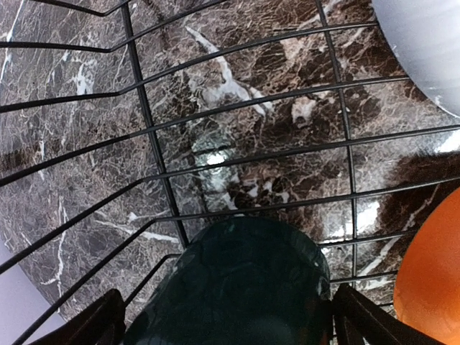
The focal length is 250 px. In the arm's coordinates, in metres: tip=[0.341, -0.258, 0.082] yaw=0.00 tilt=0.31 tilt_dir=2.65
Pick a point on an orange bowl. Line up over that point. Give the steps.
Orange bowl: pixel (430, 256)
Going straight down, the gripper lands at: (257, 231)
Offset right in the image ≈ 0.094 m
Offset up in the image ≈ 0.014 m, after correcting for the viewing angle (in raw pixels, the point is below the landing spot)
Image right, in the arm's axes = (cos(yaw), sin(yaw)) = (cos(0.00), sin(0.00)) = (1.000, 0.000)
Image up, in the arm's axes = (-sin(yaw), cos(yaw)) = (0.000, 1.000)
Move = offset right × image right + offset up × image up = 0.094 × (1.000, 0.000) + 0.014 × (0.000, 1.000) = (0.094, 0.014) m
Goal = tip + move = (0.341, -0.258) + (0.094, 0.014) = (0.435, -0.244) m
Distance to move = √(0.094² + 0.014²) = 0.095 m
Lined up before the move (within 0.02 m)? 0.095 ≥ 0.02, so no
